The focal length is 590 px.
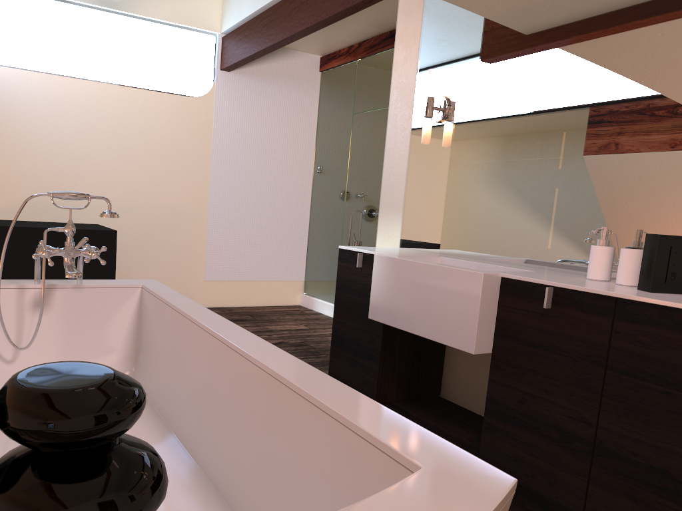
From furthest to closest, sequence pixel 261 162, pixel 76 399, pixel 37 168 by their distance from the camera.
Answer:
pixel 261 162
pixel 37 168
pixel 76 399

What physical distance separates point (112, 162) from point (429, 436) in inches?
186

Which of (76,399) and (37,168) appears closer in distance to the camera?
(76,399)

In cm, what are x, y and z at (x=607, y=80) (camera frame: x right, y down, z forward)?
(91, -67, 200)

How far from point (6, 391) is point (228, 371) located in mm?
1067

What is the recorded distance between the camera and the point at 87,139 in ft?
16.1

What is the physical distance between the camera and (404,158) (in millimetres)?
2980

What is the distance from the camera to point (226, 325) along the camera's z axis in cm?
173

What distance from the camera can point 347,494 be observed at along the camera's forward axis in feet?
3.39

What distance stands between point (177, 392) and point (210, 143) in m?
3.93

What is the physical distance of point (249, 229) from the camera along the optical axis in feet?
18.8

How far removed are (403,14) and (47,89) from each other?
3.16 meters

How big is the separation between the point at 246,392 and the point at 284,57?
4.92 metres

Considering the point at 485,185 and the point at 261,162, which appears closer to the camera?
the point at 485,185

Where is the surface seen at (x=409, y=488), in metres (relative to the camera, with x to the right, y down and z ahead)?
(0.09, 0.28, 0.79)

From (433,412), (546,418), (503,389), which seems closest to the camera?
(546,418)

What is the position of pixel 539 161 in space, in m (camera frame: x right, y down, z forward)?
(0.75, -0.45, 2.24)

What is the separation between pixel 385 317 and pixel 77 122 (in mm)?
3735

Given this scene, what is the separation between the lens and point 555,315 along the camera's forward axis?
5.68 ft

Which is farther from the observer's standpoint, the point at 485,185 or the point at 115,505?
the point at 485,185

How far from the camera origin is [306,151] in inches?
234

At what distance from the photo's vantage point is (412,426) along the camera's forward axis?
1.02 m

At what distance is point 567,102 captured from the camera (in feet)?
7.02
